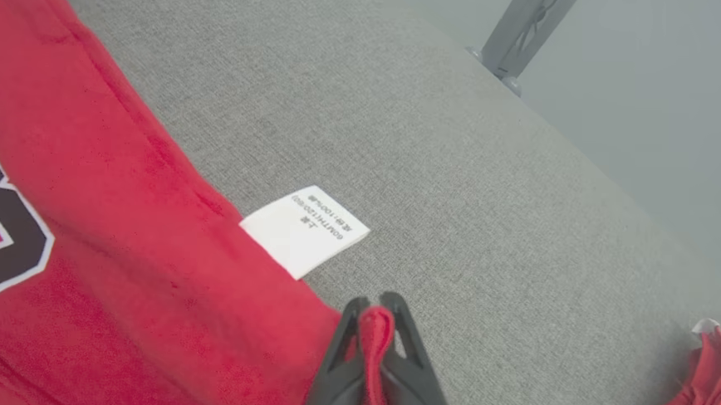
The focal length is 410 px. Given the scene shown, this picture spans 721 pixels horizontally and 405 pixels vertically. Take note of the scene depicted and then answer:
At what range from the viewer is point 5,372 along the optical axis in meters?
0.13

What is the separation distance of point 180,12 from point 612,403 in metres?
0.34

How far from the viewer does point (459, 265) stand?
22.3 centimetres

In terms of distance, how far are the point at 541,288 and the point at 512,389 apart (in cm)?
6.8

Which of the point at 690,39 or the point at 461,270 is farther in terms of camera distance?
the point at 690,39

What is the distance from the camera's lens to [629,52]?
0.51 meters

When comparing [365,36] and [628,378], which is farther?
[365,36]

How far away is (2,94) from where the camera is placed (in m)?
0.18

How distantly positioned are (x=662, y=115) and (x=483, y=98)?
338 mm

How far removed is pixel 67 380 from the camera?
0.14 metres

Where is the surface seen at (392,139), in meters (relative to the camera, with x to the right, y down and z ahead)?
(0.020, -0.038, 0.259)

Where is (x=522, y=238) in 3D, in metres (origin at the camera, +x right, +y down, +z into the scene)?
(0.103, 0.023, 0.256)

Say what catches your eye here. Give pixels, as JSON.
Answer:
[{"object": "smooth white label", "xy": [305, 231]}]

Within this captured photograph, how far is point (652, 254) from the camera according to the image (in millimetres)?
310

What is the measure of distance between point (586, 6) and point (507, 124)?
1.021ft

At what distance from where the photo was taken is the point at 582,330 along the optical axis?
0.23 metres

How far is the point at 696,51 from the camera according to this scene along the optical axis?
46.6 cm

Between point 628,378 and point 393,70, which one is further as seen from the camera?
point 393,70
